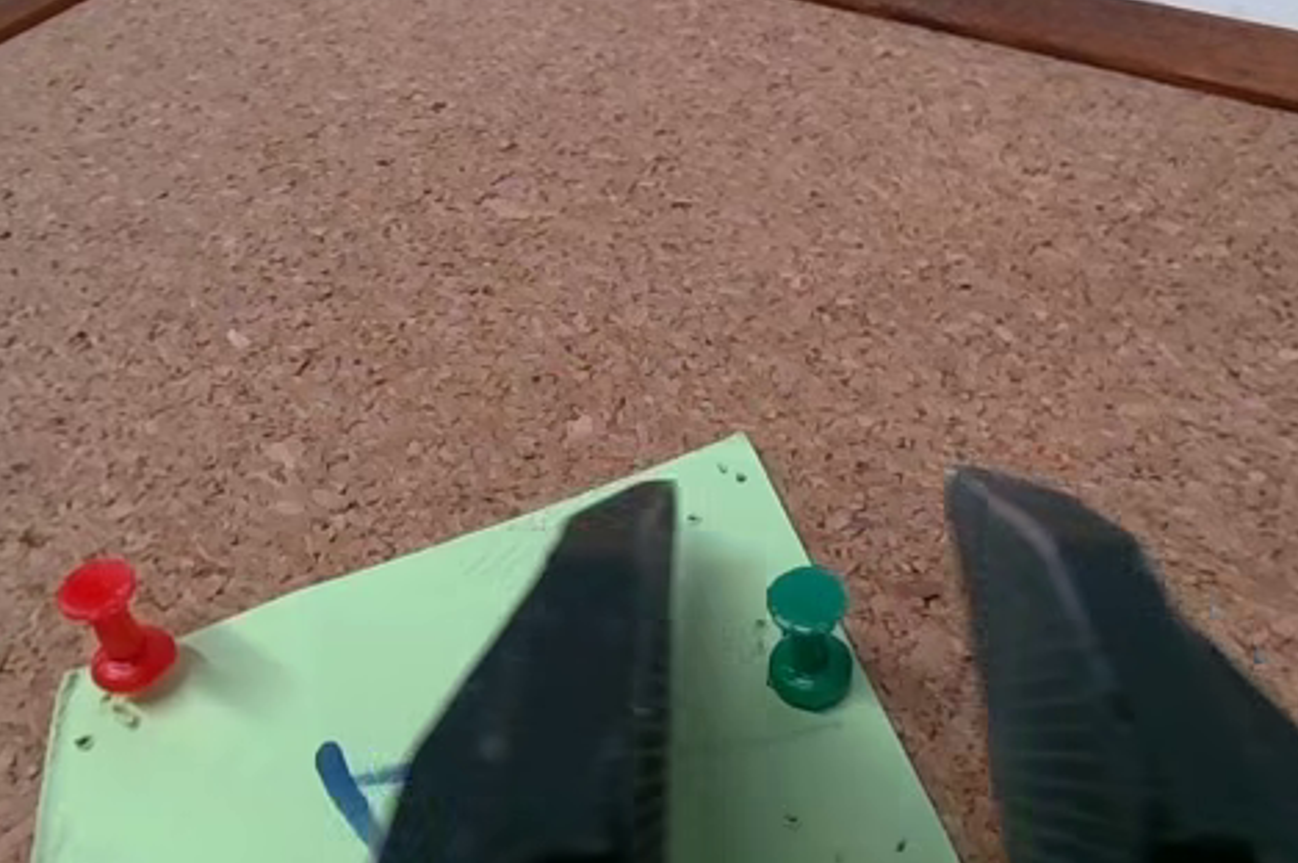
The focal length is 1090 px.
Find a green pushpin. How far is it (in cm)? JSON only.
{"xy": [806, 598], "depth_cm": 9.1}
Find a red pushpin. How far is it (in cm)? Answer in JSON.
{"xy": [134, 654], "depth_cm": 10.4}
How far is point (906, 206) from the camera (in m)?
0.14
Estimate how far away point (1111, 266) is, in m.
0.13
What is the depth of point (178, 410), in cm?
13.6
